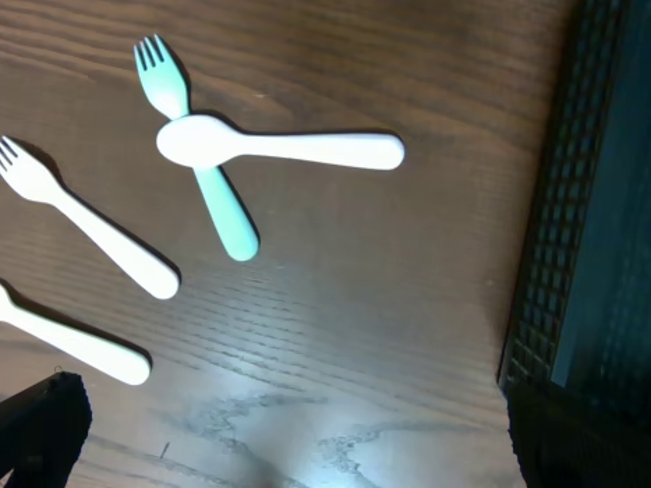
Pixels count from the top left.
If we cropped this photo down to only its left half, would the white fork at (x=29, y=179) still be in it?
Yes
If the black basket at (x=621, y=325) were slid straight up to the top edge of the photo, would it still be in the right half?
Yes
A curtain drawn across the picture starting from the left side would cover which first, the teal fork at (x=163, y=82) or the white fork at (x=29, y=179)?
The white fork
